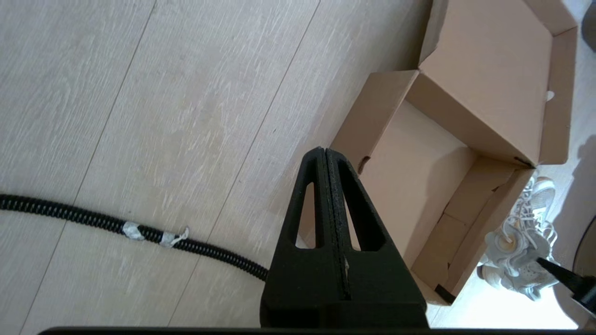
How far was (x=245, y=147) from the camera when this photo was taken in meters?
0.523

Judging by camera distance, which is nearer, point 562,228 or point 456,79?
point 456,79

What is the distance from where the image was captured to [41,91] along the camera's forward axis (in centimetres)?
42.3

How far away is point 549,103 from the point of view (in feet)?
1.912

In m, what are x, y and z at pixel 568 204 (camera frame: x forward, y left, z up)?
(0.811, -0.740, -0.095)

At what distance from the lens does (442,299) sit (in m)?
0.590

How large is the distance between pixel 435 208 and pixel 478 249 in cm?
12.0

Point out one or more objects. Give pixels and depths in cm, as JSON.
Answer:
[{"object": "shoebox", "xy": [419, 185], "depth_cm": 63.5}, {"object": "shoes", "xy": [517, 251], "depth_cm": 60.8}]

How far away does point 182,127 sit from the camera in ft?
1.598

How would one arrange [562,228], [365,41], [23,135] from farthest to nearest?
[562,228] → [365,41] → [23,135]

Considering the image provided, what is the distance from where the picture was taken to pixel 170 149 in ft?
1.608

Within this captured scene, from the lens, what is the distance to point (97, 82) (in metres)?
0.439

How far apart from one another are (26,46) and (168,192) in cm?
27.0

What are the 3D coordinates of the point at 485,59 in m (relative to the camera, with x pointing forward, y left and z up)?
(0.495, -0.313, 0.183)

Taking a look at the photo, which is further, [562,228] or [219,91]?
[562,228]

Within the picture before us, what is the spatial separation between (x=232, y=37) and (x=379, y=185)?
379 mm

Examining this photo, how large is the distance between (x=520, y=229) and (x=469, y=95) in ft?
1.092

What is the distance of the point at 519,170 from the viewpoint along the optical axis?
574 millimetres
